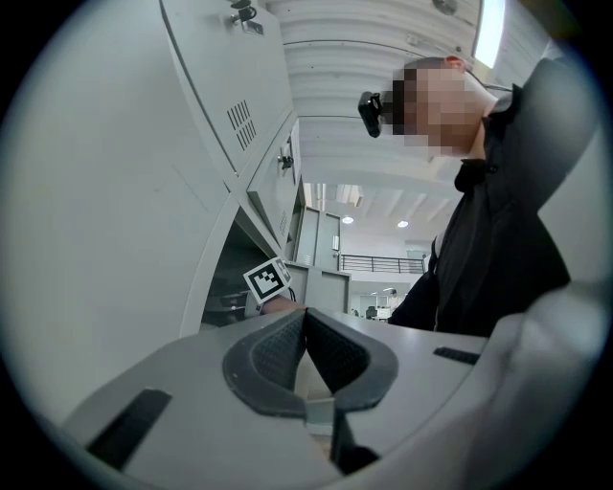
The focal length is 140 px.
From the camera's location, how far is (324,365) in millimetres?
84

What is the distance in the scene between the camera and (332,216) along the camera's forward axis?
3.034ft

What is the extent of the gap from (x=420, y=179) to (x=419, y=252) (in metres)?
5.854

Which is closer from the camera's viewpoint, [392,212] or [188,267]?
[188,267]

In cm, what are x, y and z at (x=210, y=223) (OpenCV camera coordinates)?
(-11.1, -2.3, 15.0)

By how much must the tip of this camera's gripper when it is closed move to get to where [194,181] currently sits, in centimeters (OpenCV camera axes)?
(-11.8, -11.5, 0.7)

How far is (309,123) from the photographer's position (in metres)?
1.271

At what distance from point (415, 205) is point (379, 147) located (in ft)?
13.806

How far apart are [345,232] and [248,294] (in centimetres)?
624.6

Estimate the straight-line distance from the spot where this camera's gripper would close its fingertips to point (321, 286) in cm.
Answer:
35.0

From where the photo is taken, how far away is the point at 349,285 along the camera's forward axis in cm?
47.4

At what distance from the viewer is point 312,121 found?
1.235m

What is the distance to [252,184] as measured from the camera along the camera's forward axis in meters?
0.234

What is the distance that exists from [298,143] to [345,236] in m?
6.024

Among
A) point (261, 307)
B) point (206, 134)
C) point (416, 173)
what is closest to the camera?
point (206, 134)

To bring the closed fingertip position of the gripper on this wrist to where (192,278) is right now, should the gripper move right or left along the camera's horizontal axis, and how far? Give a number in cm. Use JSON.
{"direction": "left", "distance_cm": 12.5}

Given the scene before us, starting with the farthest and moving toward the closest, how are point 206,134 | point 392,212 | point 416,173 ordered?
point 392,212, point 416,173, point 206,134

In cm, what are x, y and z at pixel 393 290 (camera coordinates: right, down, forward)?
(365.7, 199.1, 534.4)

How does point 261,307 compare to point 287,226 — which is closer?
point 261,307

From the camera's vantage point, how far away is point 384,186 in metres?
1.593

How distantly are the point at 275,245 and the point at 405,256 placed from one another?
7.074m

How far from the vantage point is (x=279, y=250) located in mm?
425

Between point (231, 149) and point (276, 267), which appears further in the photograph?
point (276, 267)

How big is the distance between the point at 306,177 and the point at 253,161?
5.068ft

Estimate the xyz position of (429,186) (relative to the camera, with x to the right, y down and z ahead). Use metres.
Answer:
(1.602, -0.738, 1.459)

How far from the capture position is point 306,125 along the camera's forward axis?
129.5 cm

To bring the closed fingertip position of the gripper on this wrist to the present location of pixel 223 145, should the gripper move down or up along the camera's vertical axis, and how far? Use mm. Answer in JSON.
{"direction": "up", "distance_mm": 179}
